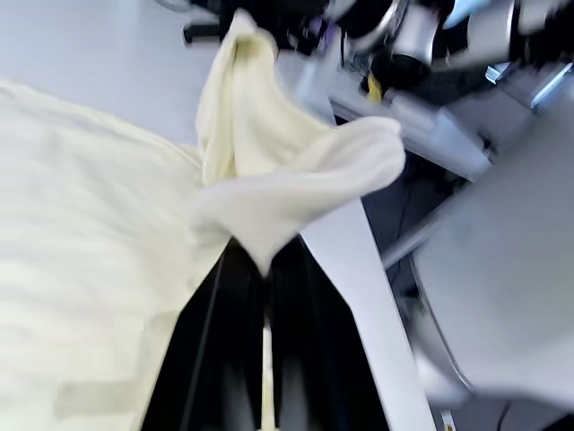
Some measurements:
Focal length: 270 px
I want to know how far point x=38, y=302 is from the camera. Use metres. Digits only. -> 0.158
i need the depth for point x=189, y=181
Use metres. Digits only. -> 0.282
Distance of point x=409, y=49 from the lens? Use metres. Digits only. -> 0.318
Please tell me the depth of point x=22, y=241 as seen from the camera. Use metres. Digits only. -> 0.176
